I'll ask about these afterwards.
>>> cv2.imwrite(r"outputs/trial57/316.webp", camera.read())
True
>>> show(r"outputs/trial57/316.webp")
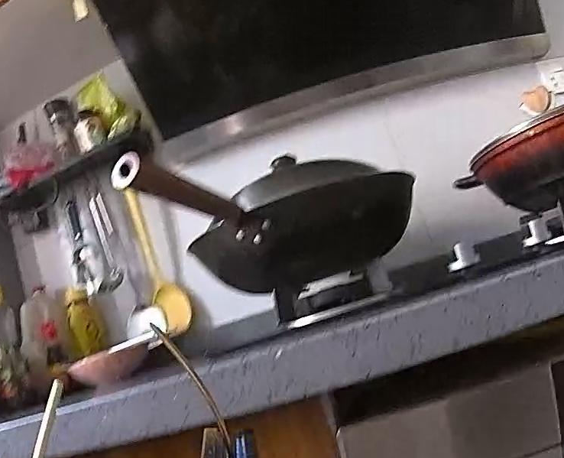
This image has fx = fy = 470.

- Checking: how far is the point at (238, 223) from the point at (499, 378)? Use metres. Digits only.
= 0.343
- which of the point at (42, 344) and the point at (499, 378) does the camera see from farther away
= point at (42, 344)
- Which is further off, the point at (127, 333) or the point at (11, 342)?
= point at (127, 333)
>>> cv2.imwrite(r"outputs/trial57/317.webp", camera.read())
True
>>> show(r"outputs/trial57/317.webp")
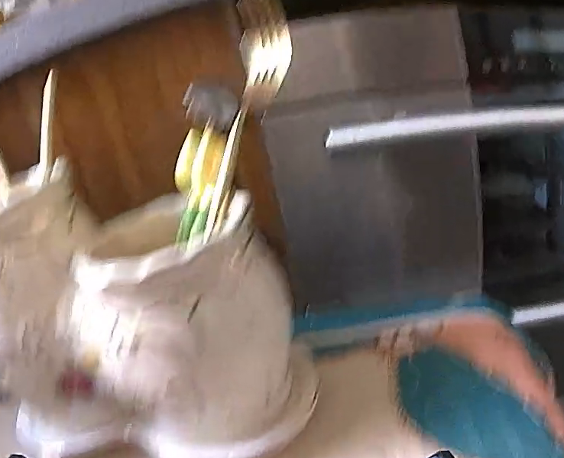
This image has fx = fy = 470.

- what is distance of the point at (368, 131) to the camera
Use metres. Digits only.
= 0.396
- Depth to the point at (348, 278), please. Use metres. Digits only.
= 0.494
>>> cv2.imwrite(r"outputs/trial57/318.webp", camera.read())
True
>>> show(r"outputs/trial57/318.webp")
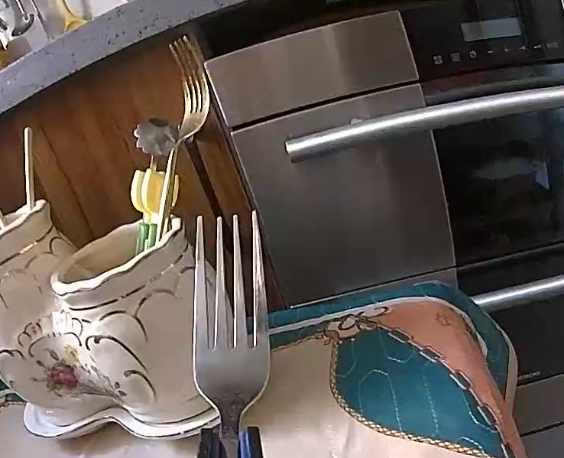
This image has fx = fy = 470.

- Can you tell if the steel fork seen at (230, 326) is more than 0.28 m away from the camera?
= No.
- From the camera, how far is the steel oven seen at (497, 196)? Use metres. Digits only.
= 0.492
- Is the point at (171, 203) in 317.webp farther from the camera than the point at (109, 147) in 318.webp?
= No.
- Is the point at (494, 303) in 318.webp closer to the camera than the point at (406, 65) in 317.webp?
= No.
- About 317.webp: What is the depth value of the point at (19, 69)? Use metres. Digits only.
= 0.403
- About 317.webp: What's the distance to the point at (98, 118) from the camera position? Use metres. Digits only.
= 0.428
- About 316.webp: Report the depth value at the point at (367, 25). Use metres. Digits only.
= 0.899
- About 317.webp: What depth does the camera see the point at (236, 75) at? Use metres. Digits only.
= 0.419
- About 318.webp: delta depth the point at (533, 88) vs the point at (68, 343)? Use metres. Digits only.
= 0.211
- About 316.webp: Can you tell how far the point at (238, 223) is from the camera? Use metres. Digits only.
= 0.570
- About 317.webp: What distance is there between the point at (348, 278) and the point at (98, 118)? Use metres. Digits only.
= 0.302
